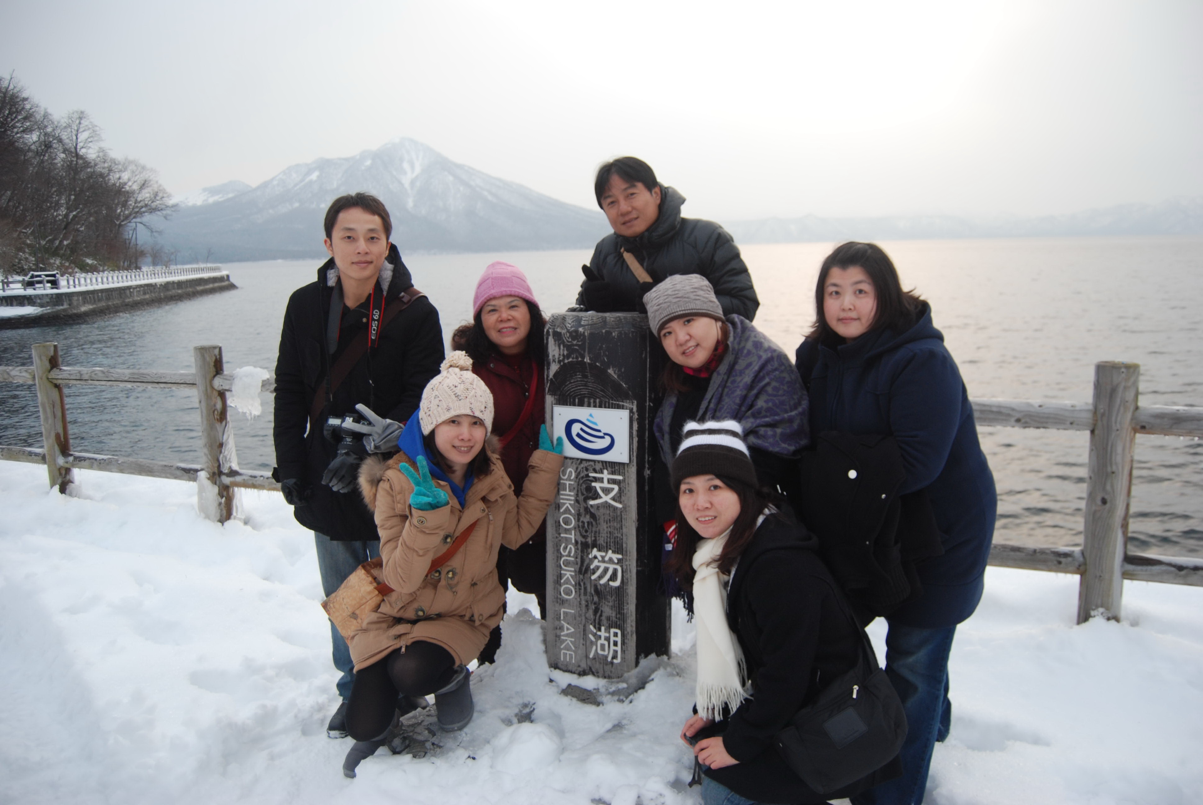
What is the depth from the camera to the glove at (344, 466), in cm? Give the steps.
Edges: (358, 441), (339, 492)
Actual span across the view: about 15.2 cm
Apparent span = sqrt((358 - 339)^2 + (492 - 441)^2) = 54 px
Focal length: about 900 px
Depth = focal length * actual span / apparent span = 900 * 15.2 / 54 = 253.3 cm
